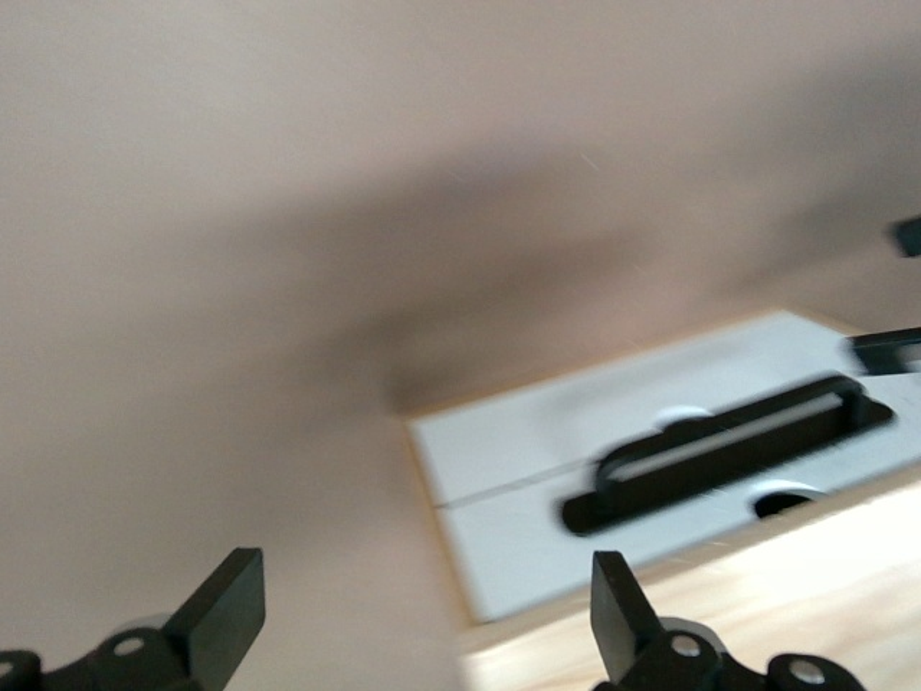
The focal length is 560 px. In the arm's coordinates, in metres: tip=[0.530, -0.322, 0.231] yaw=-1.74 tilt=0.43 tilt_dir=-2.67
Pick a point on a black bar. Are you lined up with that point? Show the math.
Black bar: pixel (727, 449)
Where the gripper would land: (354, 307)
Error right in the image ≈ 0.179 m
Error up in the image ≈ -0.051 m
Image right, in the arm's axes = (cos(yaw), sin(yaw)) = (cos(-1.74), sin(-1.74)) = (-0.168, -0.986)
Image up, in the arm's axes = (-sin(yaw), cos(yaw)) = (0.986, -0.168)
Move = error right × image right + error up × image up = 0.179 × (-0.168, -0.986) + (-0.051) × (0.986, -0.168) = (-0.080, -0.168) m
Target = tip + move = (0.530, -0.322) + (-0.080, -0.168) = (0.450, -0.490) m
Length of the move = √((-0.080)² + (-0.168)²) = 0.186 m
Lined up (within 0.02 m)? 0.186 ≥ 0.02, so no
